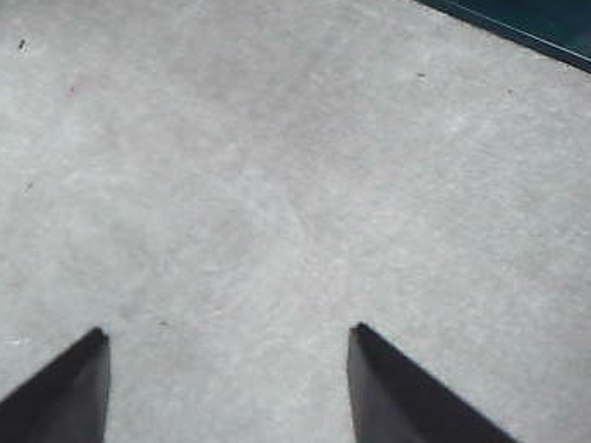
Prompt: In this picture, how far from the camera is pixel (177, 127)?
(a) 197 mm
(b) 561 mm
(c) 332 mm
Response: c

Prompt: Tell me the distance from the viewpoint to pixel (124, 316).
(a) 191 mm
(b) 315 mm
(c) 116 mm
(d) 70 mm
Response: b

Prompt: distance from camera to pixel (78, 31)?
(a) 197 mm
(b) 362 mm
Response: b

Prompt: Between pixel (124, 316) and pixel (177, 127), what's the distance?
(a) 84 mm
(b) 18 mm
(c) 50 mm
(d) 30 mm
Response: a

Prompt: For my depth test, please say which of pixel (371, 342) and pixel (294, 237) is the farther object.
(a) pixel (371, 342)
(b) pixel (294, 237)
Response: b

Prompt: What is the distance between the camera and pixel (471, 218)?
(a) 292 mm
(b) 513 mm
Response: a

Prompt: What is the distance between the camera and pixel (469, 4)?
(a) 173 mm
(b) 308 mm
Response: b

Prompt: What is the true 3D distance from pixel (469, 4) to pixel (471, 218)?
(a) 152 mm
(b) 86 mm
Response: b

